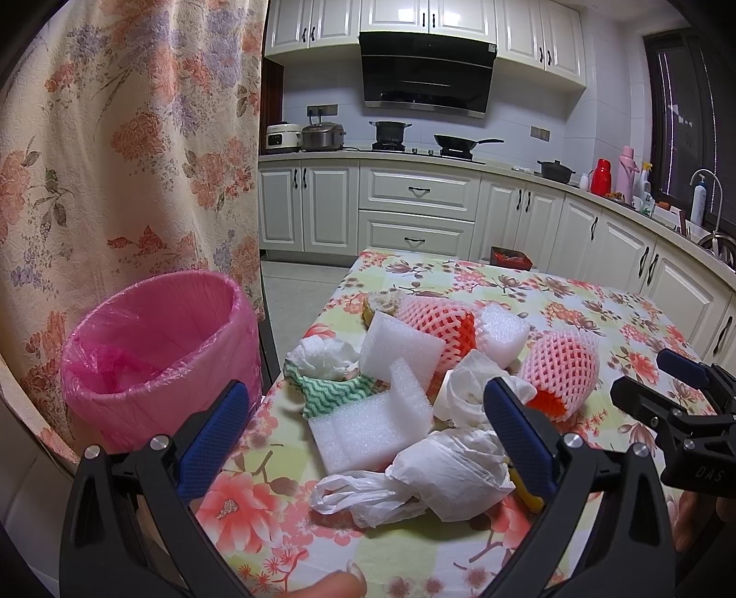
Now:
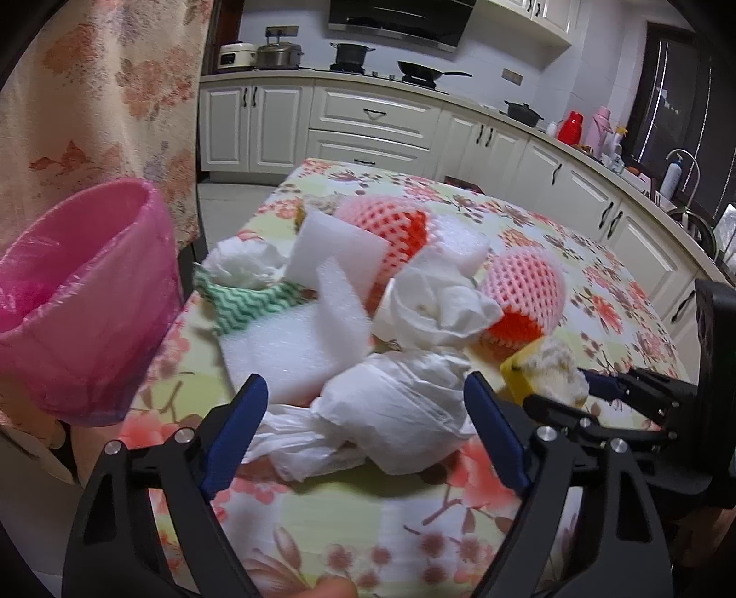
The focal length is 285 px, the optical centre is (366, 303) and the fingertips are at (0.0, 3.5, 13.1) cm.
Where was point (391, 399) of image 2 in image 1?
[448, 464]
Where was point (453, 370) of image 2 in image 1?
[493, 441]
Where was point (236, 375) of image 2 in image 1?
[324, 448]
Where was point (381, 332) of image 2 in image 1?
[440, 414]
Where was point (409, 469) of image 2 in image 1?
[460, 517]
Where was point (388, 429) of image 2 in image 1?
[445, 485]
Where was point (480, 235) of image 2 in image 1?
[521, 320]
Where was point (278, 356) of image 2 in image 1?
[360, 434]
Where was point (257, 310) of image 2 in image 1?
[340, 398]
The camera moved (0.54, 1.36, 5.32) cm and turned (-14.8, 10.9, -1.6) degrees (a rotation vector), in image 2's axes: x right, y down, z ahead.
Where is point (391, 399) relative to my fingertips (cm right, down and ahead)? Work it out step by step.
Same point in image 1: (448, 464)
Lens distortion: too large to triangulate
Depth ≈ 12.7 cm
Right of the camera ≈ 1.2 cm
Down from the camera ≈ 4.5 cm
Offset = (right, down, depth) − fingertips = (1.2, 4.5, 12.7) − (0.0, 3.5, 13.1) = (1.2, 1.0, -0.4) cm
Is that point where the fingertips would close? yes
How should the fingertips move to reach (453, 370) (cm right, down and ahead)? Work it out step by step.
Same point in image 1: (493, 441)
Lens distortion: too large to triangulate
Depth ≈ 13.0 cm
Right of the camera ≈ 4.2 cm
Down from the camera ≈ 3.3 cm
Offset = (right, down, depth) − fingertips = (4.2, 3.3, 13.0) − (0.0, 3.5, 13.1) = (4.2, -0.2, -0.1) cm
Is that point where the fingertips would close? maybe
